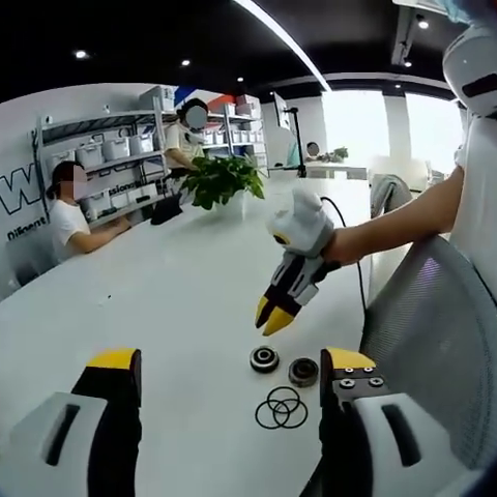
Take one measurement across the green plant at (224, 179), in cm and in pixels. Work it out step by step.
Actual size ~ 33.5 cm
Edges: (182, 188), (257, 172)
Size in the image = sqrt((257 - 182)**2 + (188 - 172)**2) = 77 px
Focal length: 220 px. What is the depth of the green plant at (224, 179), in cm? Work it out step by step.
Distance = focal length * actual size / size in the image = 220 * 33.5 / 77 = 95.7 cm
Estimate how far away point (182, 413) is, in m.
0.236
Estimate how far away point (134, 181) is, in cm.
274.5
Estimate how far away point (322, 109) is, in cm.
433.2
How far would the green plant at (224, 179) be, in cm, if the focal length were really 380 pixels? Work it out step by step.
Distance = focal length * actual size / size in the image = 380 * 33.5 / 77 = 165.3 cm
